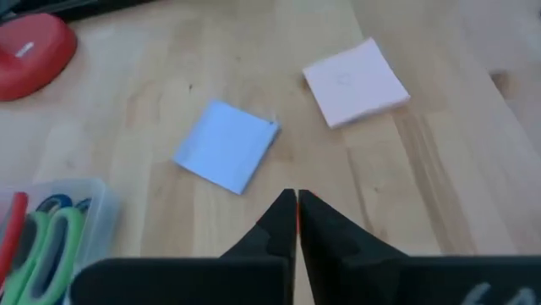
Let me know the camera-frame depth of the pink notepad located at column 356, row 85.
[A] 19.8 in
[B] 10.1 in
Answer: B
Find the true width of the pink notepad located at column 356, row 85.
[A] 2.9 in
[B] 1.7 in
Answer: A
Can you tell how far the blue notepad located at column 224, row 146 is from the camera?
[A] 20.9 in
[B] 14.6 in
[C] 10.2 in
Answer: C
